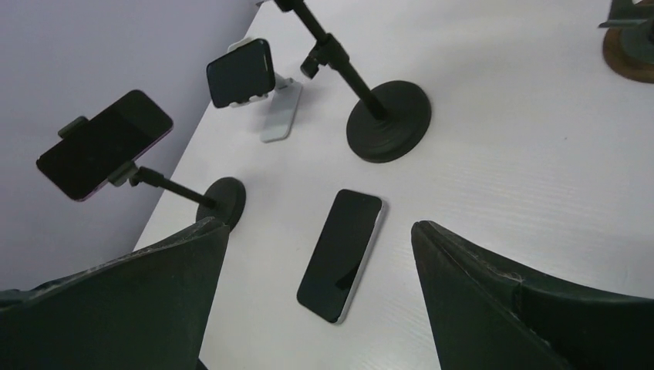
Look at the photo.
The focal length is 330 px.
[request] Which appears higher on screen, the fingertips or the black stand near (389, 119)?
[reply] The black stand near (389, 119).
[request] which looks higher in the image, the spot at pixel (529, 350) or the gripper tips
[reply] The gripper tips.
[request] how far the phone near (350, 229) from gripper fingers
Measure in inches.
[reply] 9.3 inches.
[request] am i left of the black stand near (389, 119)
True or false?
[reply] True.
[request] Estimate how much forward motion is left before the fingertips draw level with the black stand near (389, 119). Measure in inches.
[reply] 9.2 inches.
